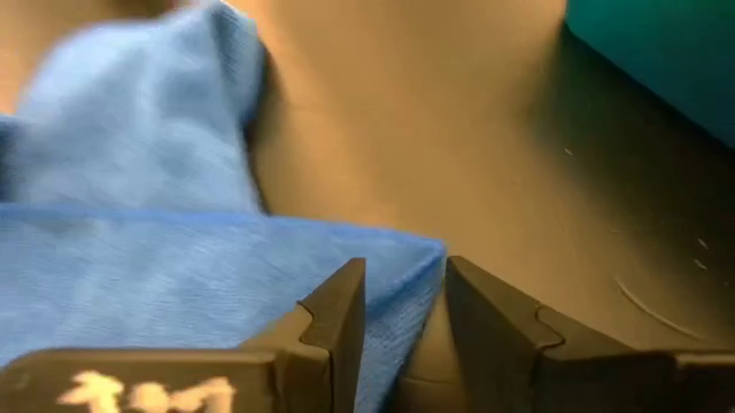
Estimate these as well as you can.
<question>Does the point at column 515, row 243 fall at a range of less than 5cm from the camera?</question>
<answer>no</answer>
<question>what is distance of the point at column 592, row 273 to the camera
(Unit: centimeters)</question>
<answer>~11.4cm</answer>
<question>For this image, determine the depth of the point at column 7, row 111. (Unit: centimeters)</question>
<answer>~18.7cm</answer>
<question>What's the camera depth reading for the point at column 360, row 378 (centimeters)?</question>
<answer>~10.6cm</answer>
<question>Is the separation between the point at column 41, row 114 and the camera under 10cm?</question>
<answer>no</answer>
<question>Please identify which of the point at column 44, row 256 and the point at column 387, row 31 is nearest the camera.</question>
<answer>the point at column 44, row 256</answer>
